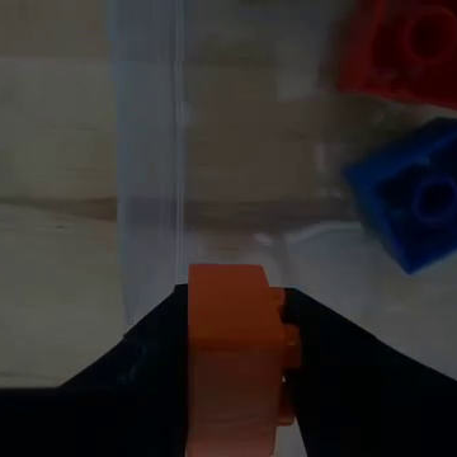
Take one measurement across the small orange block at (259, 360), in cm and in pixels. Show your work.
Physical size: about 2.2 cm
Opposite edges: (188, 360), (300, 361)
Apparent size = sqrt((300 - 188)^2 + (361 - 360)^2) = 112 px
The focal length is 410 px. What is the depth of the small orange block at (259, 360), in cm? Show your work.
Depth = focal length * physical size / apparent size = 410 * 2.2 / 112 = 8.1 cm
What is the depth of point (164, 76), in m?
0.13
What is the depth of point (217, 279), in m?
0.10
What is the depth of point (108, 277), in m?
0.15
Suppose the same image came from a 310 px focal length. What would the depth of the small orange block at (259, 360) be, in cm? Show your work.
Depth = focal length * physical size / apparent size = 310 * 2.2 / 112 = 6.1 cm
